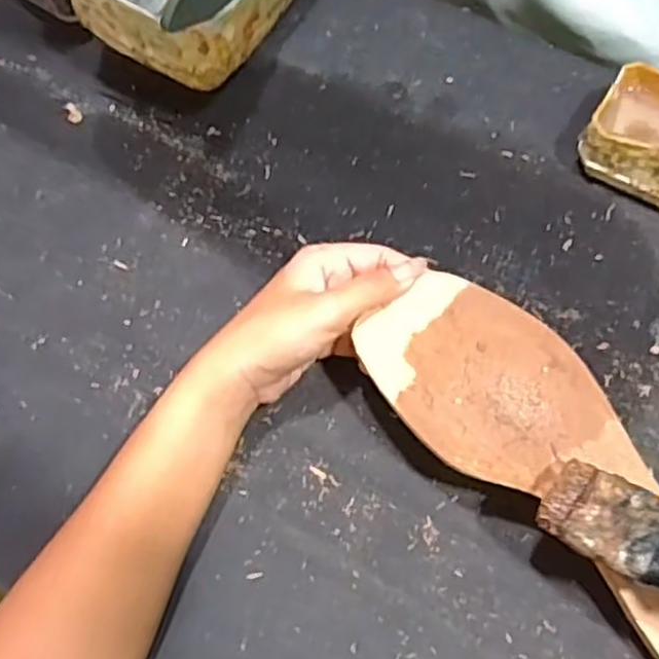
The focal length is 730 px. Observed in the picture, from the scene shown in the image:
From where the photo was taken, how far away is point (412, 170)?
19.04 inches

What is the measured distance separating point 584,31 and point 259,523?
539 mm

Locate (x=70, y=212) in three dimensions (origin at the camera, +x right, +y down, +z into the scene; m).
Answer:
(-0.164, -0.074, 0.464)

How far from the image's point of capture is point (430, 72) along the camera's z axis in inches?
19.19

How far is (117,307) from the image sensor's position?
433mm

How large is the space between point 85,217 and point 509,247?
27.1 cm

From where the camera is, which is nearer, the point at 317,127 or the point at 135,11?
the point at 135,11

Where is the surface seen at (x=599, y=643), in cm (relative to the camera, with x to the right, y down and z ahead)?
(13.3, 15.4, 35.5)

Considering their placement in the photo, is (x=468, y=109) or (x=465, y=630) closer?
(x=465, y=630)

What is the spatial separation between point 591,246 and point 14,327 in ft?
1.167

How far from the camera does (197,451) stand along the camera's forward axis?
0.347m

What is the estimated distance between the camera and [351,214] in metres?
0.492

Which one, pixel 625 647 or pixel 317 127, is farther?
pixel 317 127

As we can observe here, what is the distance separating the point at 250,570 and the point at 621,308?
0.891 feet

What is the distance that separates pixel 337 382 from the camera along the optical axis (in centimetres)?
40.7

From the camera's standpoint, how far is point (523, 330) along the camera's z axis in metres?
0.357

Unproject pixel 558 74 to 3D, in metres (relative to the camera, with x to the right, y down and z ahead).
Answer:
(0.153, -0.170, 0.477)

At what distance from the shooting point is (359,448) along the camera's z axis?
39.6 centimetres

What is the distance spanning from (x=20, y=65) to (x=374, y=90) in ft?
0.899

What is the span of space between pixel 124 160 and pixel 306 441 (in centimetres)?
23.8

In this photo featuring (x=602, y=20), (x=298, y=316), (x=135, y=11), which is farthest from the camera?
(x=602, y=20)

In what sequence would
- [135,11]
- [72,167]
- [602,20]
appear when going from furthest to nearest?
[602,20]
[72,167]
[135,11]

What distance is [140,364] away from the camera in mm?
421
